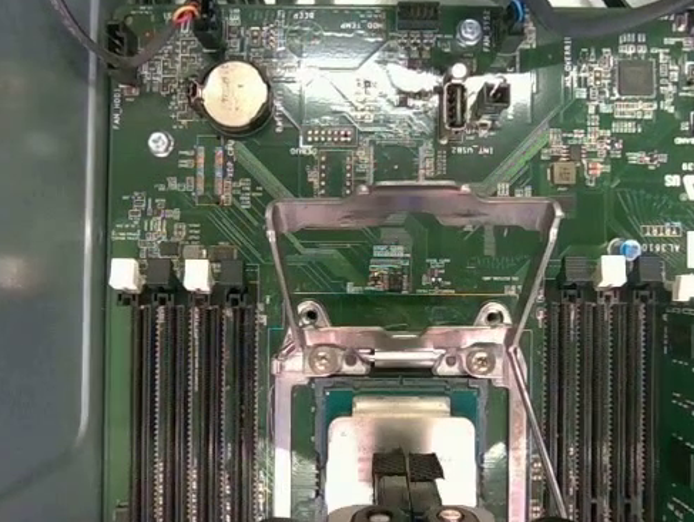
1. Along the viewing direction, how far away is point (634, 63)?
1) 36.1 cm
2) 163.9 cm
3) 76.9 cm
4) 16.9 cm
4) 16.9 cm
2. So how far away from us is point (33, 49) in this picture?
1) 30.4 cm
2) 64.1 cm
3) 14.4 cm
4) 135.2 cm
3) 14.4 cm
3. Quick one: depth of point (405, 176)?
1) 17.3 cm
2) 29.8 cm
1) 17.3 cm
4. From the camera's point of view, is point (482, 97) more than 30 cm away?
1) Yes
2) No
2) No
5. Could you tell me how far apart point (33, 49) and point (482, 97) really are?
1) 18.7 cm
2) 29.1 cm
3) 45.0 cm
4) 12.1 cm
4) 12.1 cm
